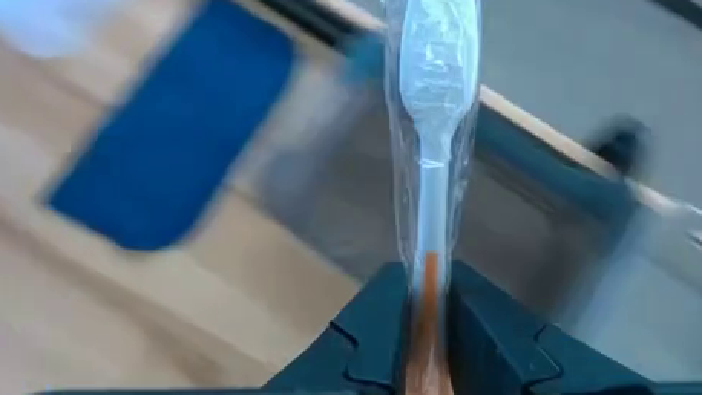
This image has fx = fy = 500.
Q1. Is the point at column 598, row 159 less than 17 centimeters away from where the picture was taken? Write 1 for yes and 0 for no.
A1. 0

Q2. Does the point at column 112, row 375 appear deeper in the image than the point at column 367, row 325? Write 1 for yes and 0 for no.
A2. 1

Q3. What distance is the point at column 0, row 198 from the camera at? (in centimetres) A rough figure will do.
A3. 35 centimeters

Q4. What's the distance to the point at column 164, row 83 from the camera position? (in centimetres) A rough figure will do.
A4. 37 centimeters

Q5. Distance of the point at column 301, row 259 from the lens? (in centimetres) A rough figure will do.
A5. 34 centimeters

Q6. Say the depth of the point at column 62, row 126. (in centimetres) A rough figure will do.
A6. 37 centimeters

